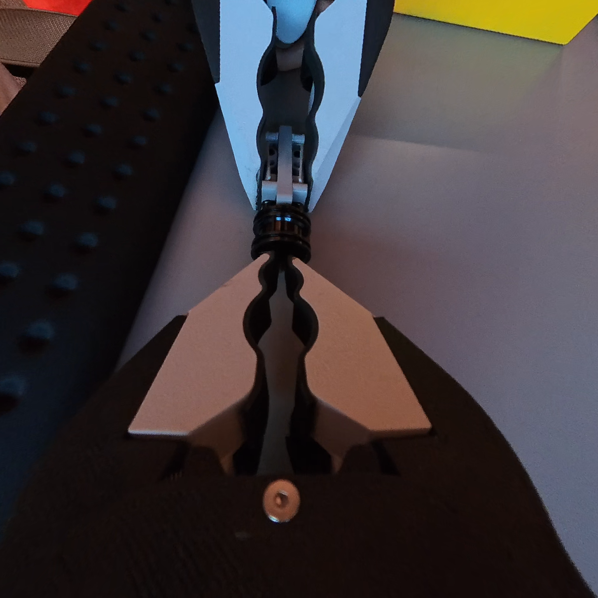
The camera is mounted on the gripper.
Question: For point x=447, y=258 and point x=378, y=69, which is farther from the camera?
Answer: point x=378, y=69

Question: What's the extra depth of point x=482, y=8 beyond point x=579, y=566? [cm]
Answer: 12.6

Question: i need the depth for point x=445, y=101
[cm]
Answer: 24.5

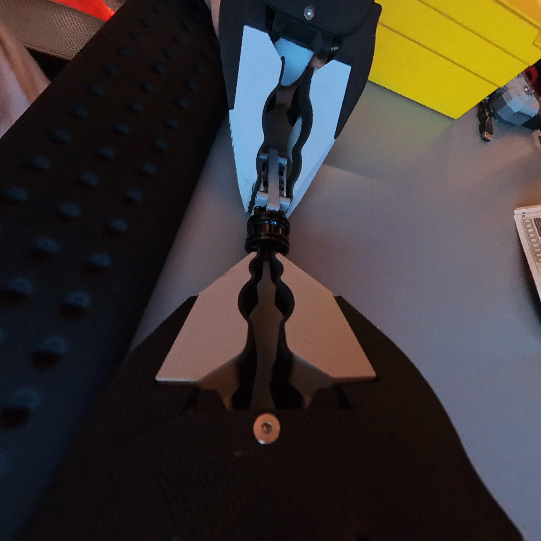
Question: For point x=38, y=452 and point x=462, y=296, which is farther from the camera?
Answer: point x=462, y=296

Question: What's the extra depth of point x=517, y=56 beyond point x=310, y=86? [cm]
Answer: 10.8

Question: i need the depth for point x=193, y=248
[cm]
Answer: 15.5

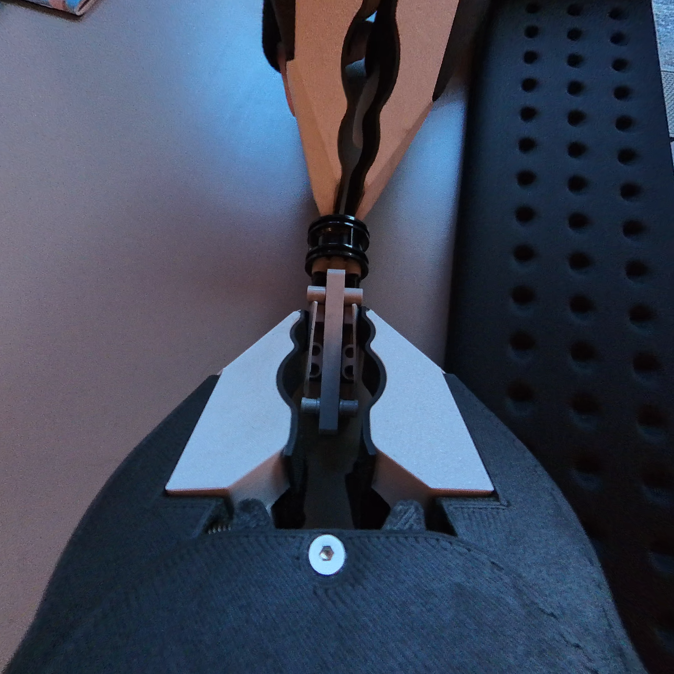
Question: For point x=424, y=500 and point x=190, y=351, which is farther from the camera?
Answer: point x=190, y=351

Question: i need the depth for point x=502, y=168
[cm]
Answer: 15.6

